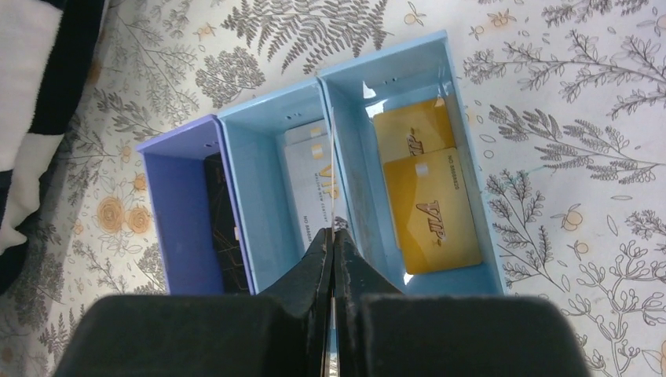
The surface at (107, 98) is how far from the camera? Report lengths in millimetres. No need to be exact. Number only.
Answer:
363
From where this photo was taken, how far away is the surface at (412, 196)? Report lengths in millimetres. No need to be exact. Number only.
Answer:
252
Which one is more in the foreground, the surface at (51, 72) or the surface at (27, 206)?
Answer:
surface at (51, 72)
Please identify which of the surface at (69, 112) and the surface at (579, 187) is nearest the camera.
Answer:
surface at (579, 187)
